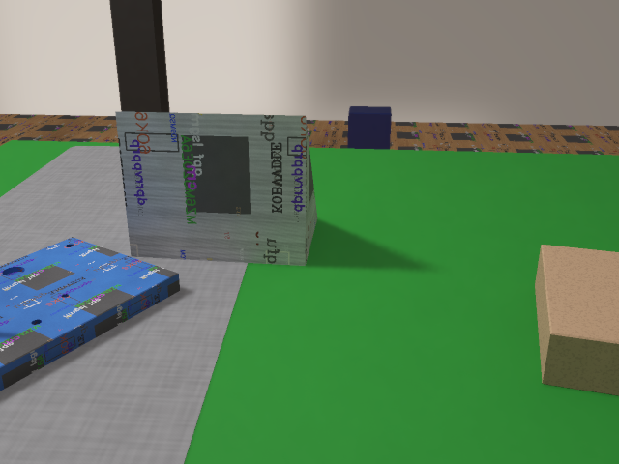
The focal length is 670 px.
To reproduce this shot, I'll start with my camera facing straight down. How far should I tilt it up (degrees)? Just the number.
67
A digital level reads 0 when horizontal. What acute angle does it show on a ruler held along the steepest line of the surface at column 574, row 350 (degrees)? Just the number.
90
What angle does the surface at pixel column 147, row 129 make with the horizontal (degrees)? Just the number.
90
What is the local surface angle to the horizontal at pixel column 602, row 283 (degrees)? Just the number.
0
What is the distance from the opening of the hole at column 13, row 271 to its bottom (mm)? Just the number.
4
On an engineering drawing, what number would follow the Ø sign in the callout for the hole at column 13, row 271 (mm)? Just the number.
15
